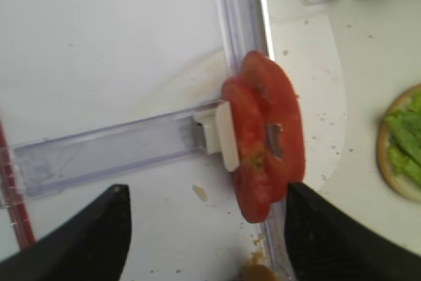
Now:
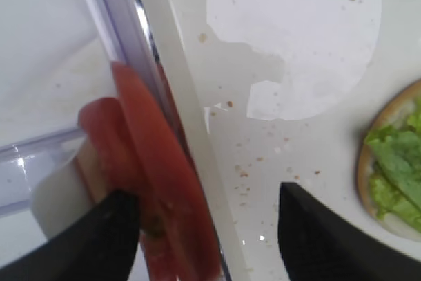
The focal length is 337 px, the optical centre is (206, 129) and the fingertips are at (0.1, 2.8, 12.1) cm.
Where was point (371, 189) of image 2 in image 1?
[389, 157]
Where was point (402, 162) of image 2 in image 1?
[408, 134]
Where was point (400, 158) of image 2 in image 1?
[407, 131]
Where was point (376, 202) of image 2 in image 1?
[394, 165]
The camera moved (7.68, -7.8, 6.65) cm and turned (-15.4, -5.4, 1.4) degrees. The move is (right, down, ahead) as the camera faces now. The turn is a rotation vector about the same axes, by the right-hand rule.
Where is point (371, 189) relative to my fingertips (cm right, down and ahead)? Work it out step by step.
In image 1: (389, 157)
Lens distortion: small
With the camera's turn undone = (389, 157) rotated by (15.4, 5.4, -1.4) degrees = (436, 59)
Parallax in y = 59 - 189 = -130 px
Pixels from centre = 59 - 129 = -70 px
Depth = (focal length * move down - pixels from centre * move ahead) / parallax = (337 * (-7.8) - (-70) * 6.65) / (-130) = (-2628.6 - (-465.5)) / (-130) = -2163.1 / (-130) = 16.6 cm
Right of the camera = (x - centre x) * depth / focal length = (371 - 206) * 16.6 / 337 = 8.1 cm
Down from the camera = (y - centre y) * depth / focal length = (189 - 129) * 16.6 / 337 = 3.0 cm
Offset = (right, down, depth) - fingertips = (8.1, 3.0, 16.6) - (0.1, 2.8, 12.1) = (8.0, 0.2, 4.5) cm
Between the fingers? no
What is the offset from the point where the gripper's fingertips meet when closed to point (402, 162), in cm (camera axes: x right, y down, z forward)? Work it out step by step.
In image 1: (408, 134)
Lens distortion: small
With the camera's turn undone = (408, 134) rotated by (15.4, 5.4, -1.4) degrees = (461, 33)
Parallax in y = 33 - 162 = -129 px
Pixels from centre = 33 - 129 = -96 px
Depth = (focal length * move down - pixels from centre * move ahead) / parallax = (337 * (-7.8) - (-96) * 6.65) / (-129) = (-2628.6 - (-638.4)) / (-129) = -1990.2 / (-129) = 15.4 cm
Right of the camera ~ 8.8 cm
Down from the camera ~ 1.5 cm
Offset = (right, down, depth) - fingertips = (8.8, 1.5, 15.4) - (0.1, 2.8, 12.1) = (8.7, -1.3, 3.3) cm
Between the fingers? no
